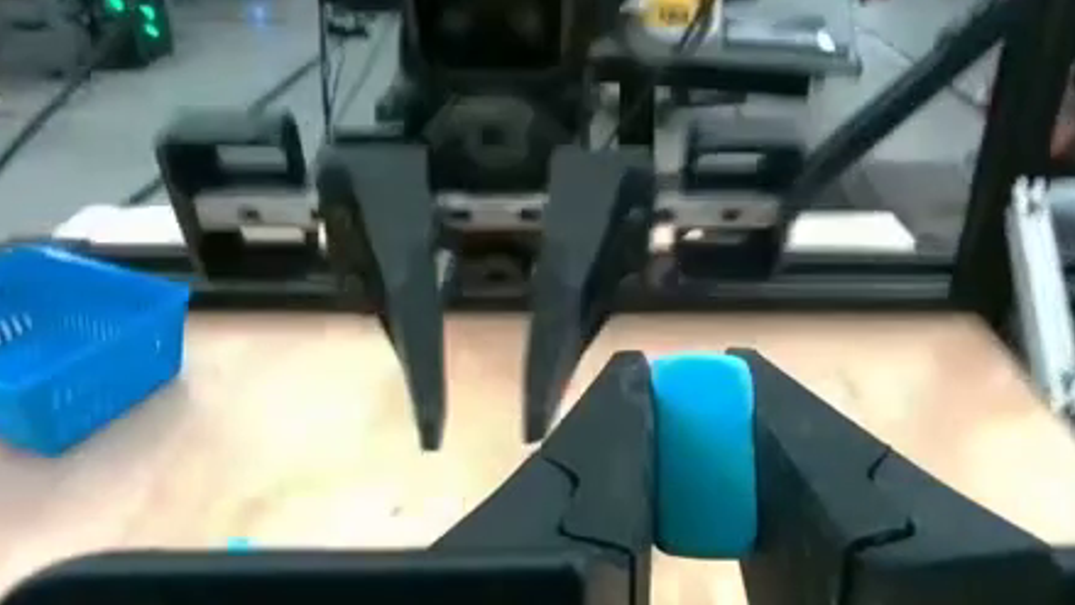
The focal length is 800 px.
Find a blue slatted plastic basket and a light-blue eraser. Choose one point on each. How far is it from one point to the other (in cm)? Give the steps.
Blue slatted plastic basket: pixel (25, 346), depth: about 50.0 cm
Light-blue eraser: pixel (706, 456), depth: about 8.5 cm
Difference across the image: about 38.3 cm
Depth difference = 50.0 - 8.5 = 41.5 cm
Straight-line distance = sqrt(difference across the image^2 + depth difference^2) = sqrt(38.3^2 + 41.5^2) = 56.5 cm
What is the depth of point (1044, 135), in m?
0.512
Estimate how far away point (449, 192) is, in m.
0.221
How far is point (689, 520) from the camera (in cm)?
8.4
